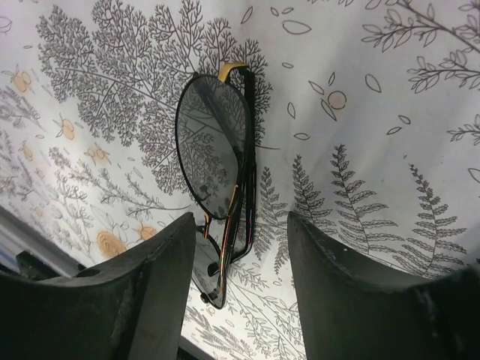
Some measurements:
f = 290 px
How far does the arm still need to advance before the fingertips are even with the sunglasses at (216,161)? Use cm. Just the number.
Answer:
2.9
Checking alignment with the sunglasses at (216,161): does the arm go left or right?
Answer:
left
